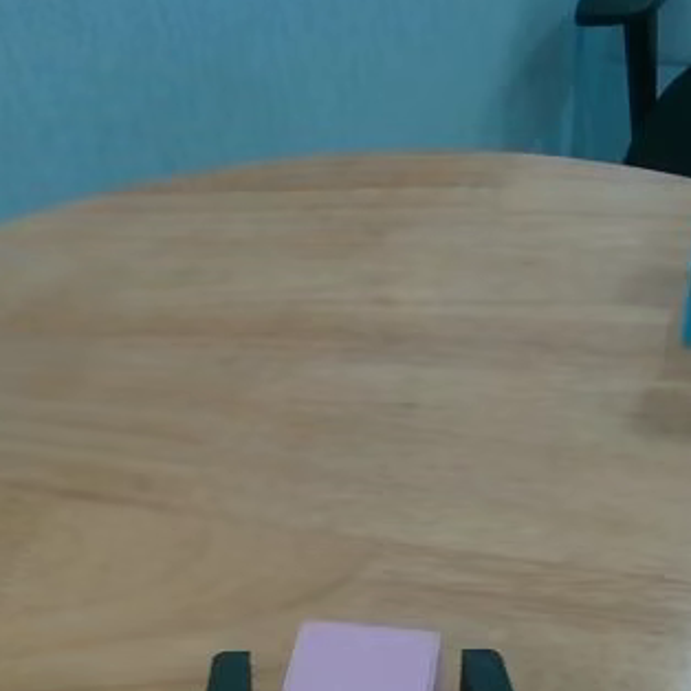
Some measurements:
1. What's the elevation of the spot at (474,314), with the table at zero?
0.0 centimeters
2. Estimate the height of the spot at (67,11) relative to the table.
5.3 centimeters
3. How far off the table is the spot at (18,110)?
2.0 centimeters
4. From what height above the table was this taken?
18.3 centimeters
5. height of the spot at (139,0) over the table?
3.9 centimeters
